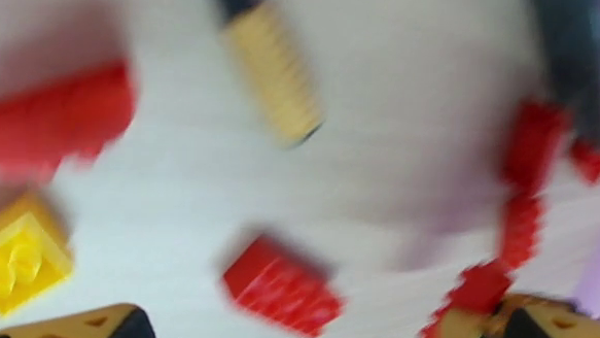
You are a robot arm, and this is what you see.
Does hugging the left side of the frame give more or less clearance from the yellow lego at <18, 257> than hugging the right side? Format: JSON
Answer: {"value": "less"}
Is there more horizontal room between the yellow lego at <18, 257> and the right edge of the photo than between it and the left edge? Format: JSON
Answer: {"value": "yes"}
